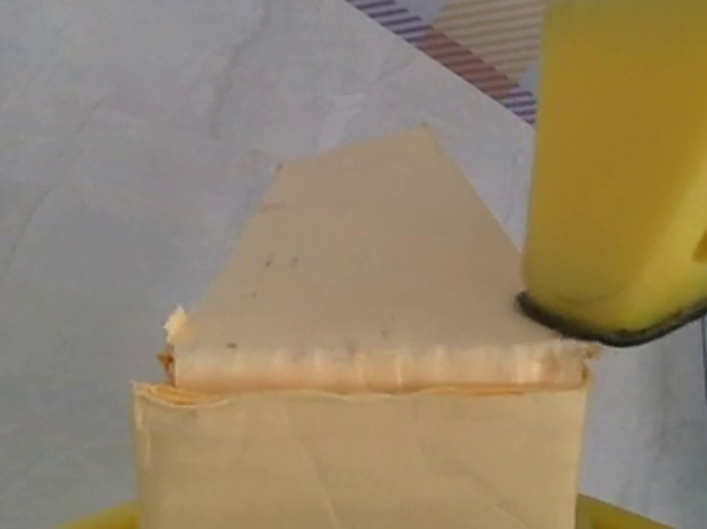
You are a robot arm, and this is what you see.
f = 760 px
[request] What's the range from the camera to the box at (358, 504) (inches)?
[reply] 2.6
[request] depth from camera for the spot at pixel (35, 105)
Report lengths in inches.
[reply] 14.1
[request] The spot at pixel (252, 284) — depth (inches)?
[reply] 3.2
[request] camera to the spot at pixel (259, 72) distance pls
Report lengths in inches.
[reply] 18.0
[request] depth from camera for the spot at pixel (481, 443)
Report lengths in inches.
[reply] 2.6
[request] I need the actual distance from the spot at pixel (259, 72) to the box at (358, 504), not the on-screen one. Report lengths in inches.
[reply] 16.4
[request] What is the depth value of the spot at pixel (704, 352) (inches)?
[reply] 19.8
